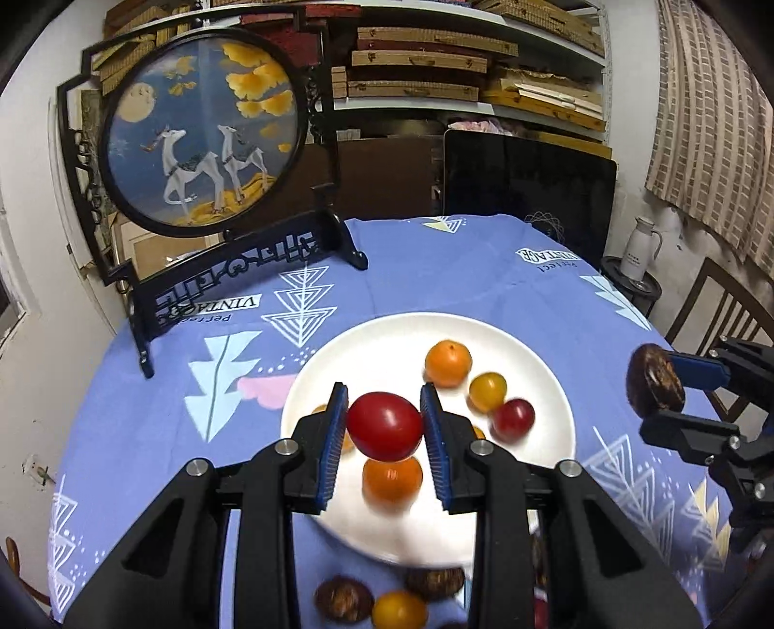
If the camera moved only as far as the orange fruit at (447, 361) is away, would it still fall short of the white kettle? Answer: yes
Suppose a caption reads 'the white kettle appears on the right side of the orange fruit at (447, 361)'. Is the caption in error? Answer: no
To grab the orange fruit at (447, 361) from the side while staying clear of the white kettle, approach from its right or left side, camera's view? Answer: left
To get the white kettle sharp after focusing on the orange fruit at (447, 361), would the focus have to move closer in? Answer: no
